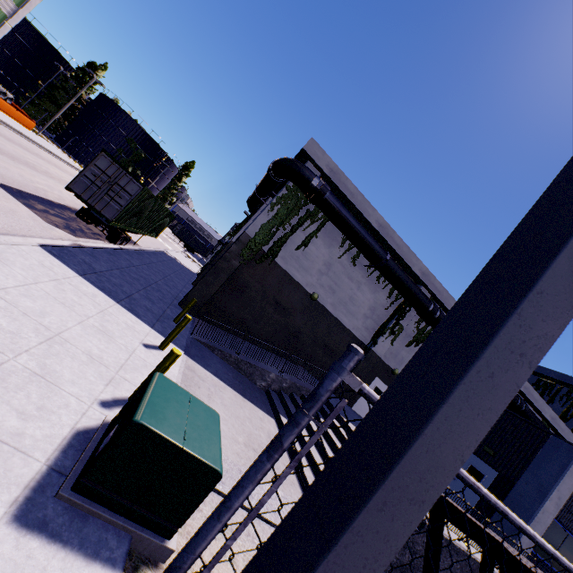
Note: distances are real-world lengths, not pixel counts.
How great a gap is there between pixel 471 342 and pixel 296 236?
15.2 meters

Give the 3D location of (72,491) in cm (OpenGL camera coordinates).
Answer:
(-230, -222, -309)

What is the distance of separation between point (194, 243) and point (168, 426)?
2619 inches

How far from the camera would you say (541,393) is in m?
27.2

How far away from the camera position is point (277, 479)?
3.06 feet

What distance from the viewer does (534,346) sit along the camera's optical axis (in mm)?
739

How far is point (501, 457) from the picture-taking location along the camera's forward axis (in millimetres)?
12359

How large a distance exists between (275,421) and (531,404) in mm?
21297

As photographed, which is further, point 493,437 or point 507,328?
point 493,437

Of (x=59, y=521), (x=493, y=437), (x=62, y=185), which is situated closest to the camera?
(x=59, y=521)

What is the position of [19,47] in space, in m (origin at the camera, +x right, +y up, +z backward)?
(-44.10, 39.52, -47.28)

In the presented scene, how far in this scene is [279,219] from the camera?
580 inches

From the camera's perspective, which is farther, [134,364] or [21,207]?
[21,207]

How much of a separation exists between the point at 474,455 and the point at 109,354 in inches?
618

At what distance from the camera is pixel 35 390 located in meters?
3.91

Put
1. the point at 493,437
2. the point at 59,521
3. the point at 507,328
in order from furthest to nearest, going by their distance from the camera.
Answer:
1. the point at 493,437
2. the point at 59,521
3. the point at 507,328

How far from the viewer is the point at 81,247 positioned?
10641 mm

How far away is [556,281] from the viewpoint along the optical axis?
2.40 feet

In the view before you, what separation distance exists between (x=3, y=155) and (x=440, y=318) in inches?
995

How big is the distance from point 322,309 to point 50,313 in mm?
12842

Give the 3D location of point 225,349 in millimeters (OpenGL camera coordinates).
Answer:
(-2599, -2675, -12141)

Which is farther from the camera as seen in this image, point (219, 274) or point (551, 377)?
point (551, 377)

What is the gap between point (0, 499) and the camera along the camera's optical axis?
2.65 metres
